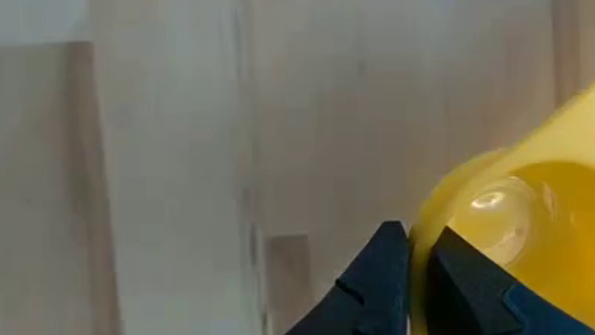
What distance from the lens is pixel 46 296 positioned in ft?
0.507

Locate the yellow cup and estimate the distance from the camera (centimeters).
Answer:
(562,212), 10.9 centimeters

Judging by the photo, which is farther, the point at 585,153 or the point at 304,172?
the point at 304,172

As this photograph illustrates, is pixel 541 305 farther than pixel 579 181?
No

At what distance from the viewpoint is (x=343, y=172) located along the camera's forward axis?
5.29 inches

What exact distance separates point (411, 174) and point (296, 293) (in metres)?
0.047

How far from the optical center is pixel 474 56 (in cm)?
12.4

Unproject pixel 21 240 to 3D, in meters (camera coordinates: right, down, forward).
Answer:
(-0.079, 0.021, 0.154)

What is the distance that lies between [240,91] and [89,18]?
4.6cm

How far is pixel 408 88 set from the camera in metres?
0.128

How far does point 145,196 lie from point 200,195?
1.6 centimetres

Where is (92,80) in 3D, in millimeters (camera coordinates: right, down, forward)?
(-56, -24, 144)

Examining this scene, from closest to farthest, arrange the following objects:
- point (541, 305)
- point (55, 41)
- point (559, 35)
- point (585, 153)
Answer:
point (541, 305) < point (585, 153) < point (559, 35) < point (55, 41)

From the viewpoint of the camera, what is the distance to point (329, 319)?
6.4 centimetres

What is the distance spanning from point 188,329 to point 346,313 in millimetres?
95

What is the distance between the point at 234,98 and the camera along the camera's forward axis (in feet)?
0.450

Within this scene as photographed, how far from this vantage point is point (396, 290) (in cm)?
7.1

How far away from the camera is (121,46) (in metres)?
0.141
